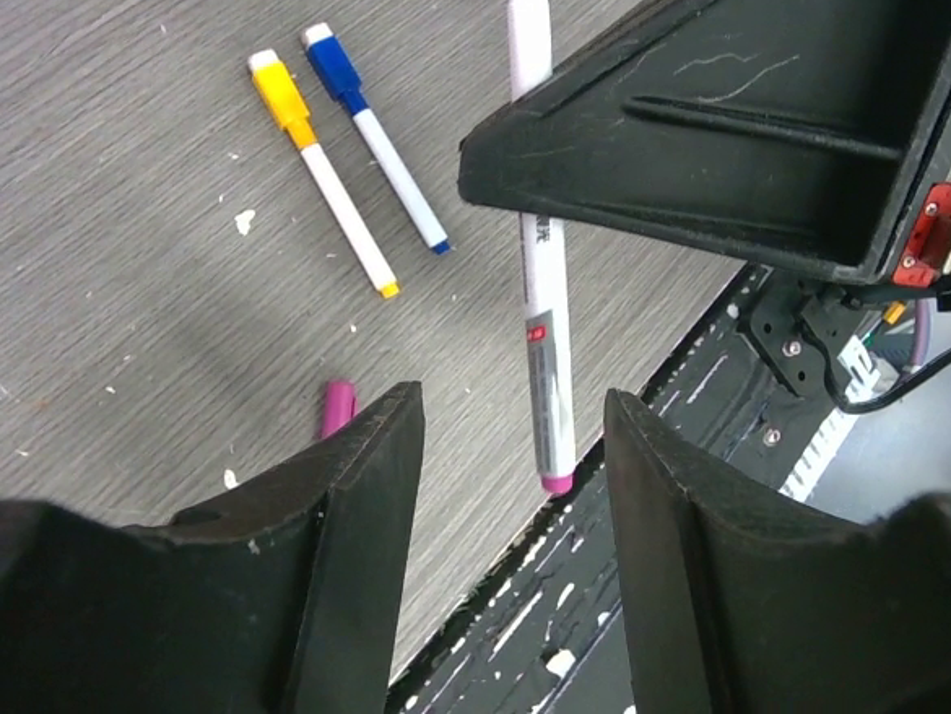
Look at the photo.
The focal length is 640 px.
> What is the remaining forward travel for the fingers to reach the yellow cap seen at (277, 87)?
0.16 m
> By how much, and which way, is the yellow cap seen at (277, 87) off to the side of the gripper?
Left by 0.10 m
